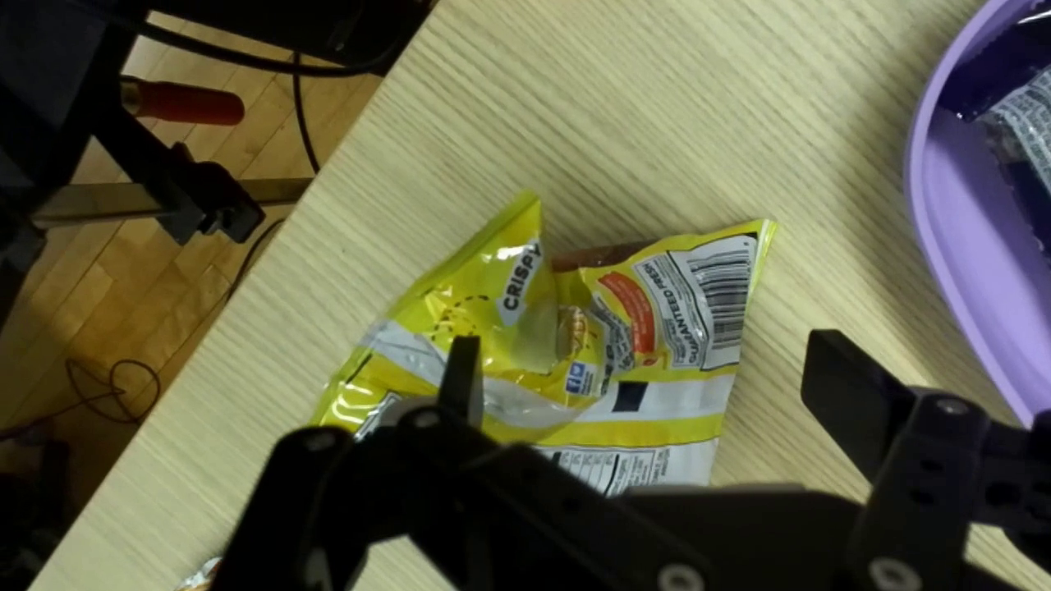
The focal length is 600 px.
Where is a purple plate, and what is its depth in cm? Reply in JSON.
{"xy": [990, 272], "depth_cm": 20.2}
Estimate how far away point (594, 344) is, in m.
0.18
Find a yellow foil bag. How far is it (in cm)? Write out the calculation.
Position in the image: (608, 325)
Opposite edges: (407, 292), (736, 368)
Size in pixels = √((736 − 407)² + (368 − 292)²) = 338 px
Real size ≈ 10.7 cm
Depth = focal length × real size / size in pixels = 600 × 10.7 / 338 = 19.0 cm
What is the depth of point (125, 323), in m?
1.18
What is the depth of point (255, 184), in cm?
34.2
